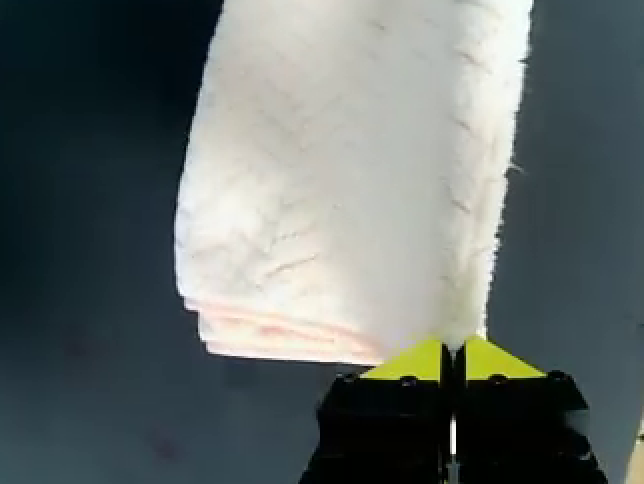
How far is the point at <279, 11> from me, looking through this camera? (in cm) Depth: 20.3 cm.
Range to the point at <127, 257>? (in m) The camera is 0.248 m from the point at <127, 257>.
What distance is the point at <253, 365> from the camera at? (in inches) It's roughly 10.1 in from the lens.
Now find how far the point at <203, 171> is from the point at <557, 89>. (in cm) Best guess: 27.5 cm.
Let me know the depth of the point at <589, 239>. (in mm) Estimated at 286 mm.
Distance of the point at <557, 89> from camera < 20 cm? No.
